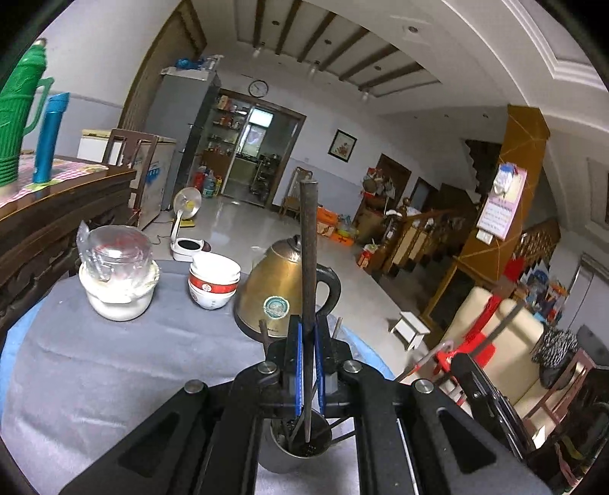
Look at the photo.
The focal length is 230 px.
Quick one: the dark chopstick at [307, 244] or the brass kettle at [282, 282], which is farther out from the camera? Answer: the brass kettle
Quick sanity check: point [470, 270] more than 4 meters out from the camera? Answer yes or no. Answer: no
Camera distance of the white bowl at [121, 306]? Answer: approximately 0.32 meters
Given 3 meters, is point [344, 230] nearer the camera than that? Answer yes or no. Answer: no
